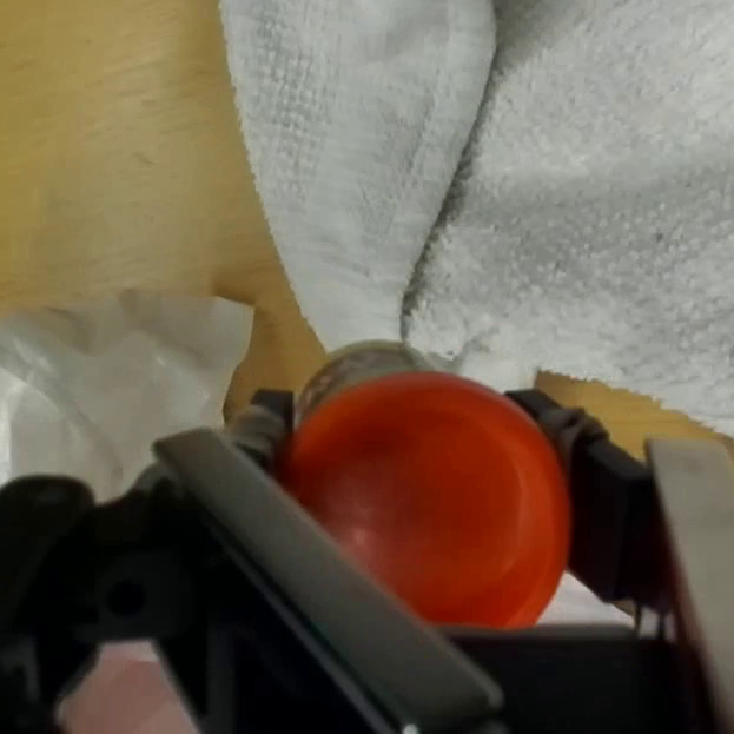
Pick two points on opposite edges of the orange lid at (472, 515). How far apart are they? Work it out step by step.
Real size ≈ 4.4 cm
Edges: (334, 394), (555, 588)
Size in the image = √((555 − 334)² + (588 − 394)²) = 294 px
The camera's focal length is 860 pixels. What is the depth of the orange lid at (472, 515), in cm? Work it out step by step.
Depth = focal length × real size / size in the image = 860 × 4.4 / 294 = 12.9 cm
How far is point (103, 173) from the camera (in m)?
0.338
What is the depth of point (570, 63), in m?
0.243
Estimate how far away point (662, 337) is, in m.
0.218
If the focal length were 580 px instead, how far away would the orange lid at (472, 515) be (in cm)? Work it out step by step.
Depth = focal length × real size / size in the image = 580 × 4.4 / 294 = 8.7 cm
